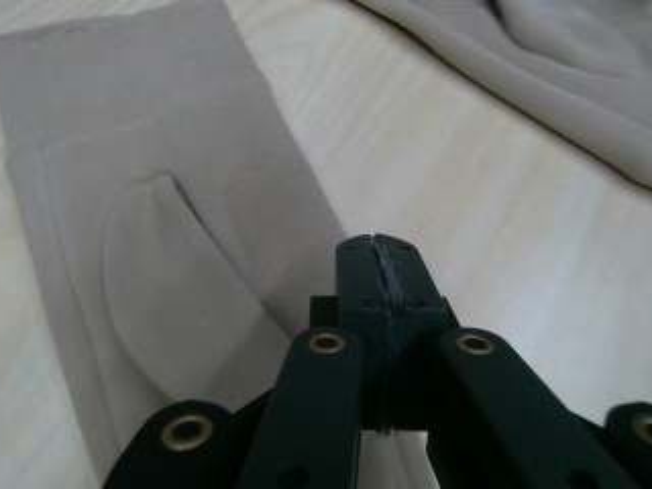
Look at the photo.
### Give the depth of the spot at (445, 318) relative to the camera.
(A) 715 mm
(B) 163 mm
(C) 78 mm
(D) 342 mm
(C) 78 mm

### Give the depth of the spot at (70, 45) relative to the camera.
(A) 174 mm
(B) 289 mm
(A) 174 mm

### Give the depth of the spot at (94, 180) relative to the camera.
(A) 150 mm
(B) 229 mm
(A) 150 mm

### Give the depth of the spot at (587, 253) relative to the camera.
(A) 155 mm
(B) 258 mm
(A) 155 mm

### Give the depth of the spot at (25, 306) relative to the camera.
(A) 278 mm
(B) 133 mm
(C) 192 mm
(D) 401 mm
(B) 133 mm

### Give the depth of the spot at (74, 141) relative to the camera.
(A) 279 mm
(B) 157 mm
(B) 157 mm

